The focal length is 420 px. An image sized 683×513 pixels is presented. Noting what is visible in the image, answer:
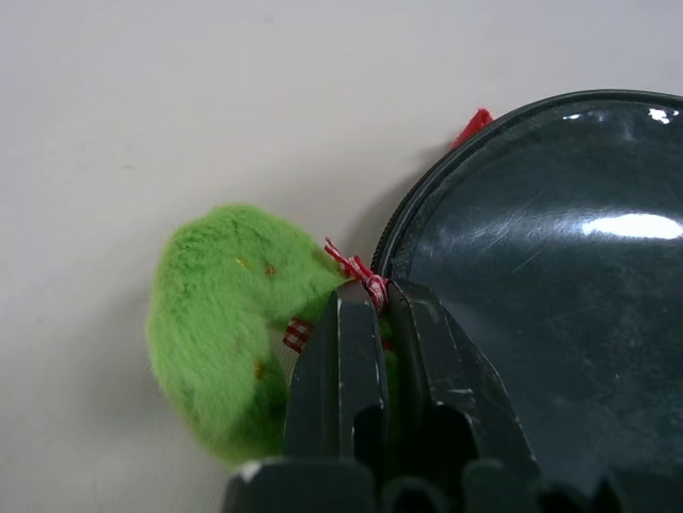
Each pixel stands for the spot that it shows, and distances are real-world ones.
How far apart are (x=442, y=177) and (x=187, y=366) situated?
8.1cm

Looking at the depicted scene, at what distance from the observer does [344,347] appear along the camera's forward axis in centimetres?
6.8

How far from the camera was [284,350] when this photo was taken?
102mm

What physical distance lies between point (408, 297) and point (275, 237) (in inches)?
1.41

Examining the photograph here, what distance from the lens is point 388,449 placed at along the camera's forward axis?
0.066 meters

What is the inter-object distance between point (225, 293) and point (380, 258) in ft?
0.135

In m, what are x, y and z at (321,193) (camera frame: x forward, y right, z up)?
(0.138, -0.006, 0.021)

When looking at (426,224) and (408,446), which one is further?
(426,224)

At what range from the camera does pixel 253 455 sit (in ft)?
0.279

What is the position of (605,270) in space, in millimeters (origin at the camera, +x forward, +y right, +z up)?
(118, 74, -3)

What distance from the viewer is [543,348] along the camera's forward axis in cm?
10.9

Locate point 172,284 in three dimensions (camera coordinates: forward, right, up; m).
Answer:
(0.088, -0.035, -0.005)

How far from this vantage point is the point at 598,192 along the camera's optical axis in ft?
0.414

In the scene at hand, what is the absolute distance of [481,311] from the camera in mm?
111

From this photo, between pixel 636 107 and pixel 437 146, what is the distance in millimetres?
62

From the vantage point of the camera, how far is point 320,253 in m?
0.110

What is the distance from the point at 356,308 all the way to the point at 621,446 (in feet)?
0.270

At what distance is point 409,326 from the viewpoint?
0.075 meters

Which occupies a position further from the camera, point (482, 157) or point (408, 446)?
point (482, 157)

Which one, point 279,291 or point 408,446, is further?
point 279,291
